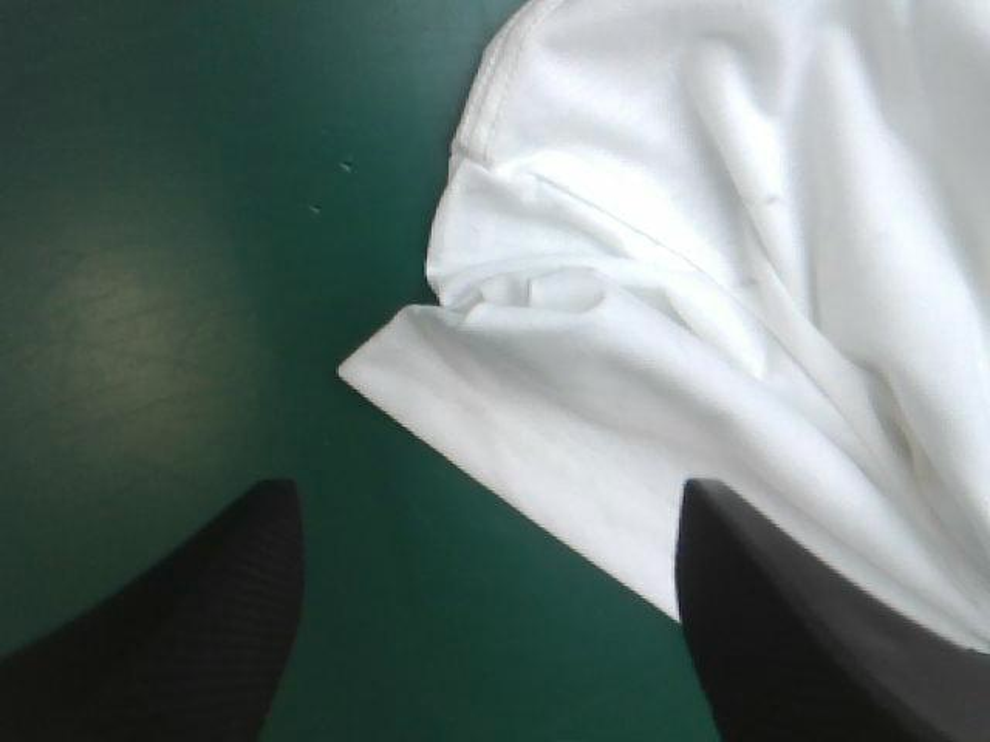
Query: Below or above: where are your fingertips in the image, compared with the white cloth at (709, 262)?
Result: below
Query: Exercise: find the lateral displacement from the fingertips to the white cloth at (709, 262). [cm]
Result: 5.9 cm to the right
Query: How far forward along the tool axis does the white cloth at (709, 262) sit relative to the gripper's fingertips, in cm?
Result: around 10.1 cm
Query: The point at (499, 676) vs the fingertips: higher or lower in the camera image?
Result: lower
